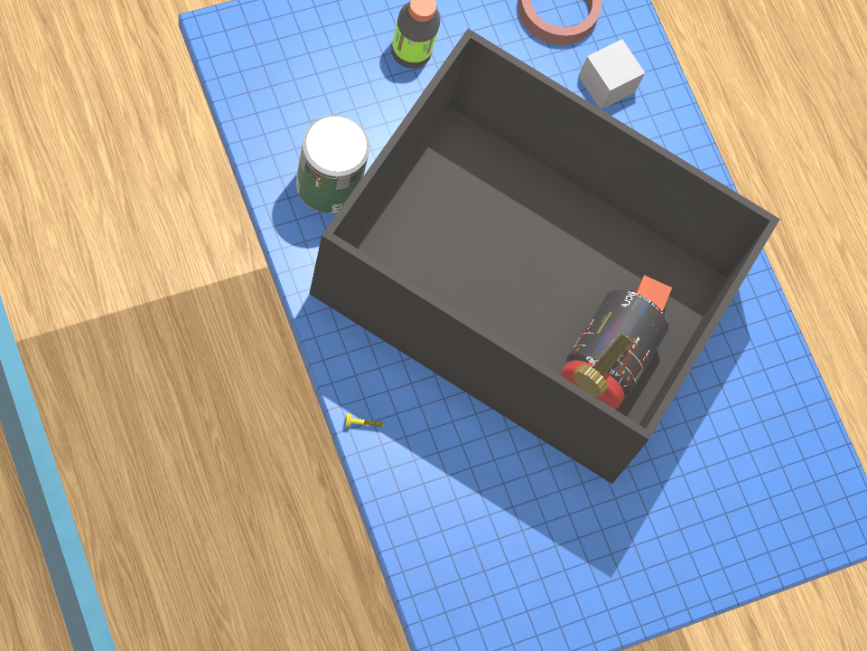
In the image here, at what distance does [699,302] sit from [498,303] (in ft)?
0.77

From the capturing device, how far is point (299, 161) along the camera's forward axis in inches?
84.97

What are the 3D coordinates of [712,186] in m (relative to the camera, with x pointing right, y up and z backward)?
(0.303, 0.151, -2.092)

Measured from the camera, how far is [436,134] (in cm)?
225.2

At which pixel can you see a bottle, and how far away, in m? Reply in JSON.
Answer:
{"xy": [415, 33], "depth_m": 2.208}

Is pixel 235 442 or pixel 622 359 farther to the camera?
pixel 235 442

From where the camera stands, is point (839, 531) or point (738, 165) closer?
point (839, 531)

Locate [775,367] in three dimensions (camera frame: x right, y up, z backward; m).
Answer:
(0.393, -0.048, -2.212)

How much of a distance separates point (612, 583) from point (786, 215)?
3.804 feet

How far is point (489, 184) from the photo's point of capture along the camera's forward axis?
88.15 inches

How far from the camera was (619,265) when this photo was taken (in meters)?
2.23

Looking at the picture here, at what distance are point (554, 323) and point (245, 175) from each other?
0.39 m

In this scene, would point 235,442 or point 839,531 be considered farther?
point 235,442

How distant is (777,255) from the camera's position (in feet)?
10.07

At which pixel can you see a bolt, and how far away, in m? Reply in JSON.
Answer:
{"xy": [360, 421], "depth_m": 2.111}

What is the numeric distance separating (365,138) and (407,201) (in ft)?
0.41

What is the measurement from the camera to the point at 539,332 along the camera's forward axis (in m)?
2.18

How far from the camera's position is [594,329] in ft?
6.96

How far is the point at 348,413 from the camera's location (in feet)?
6.93
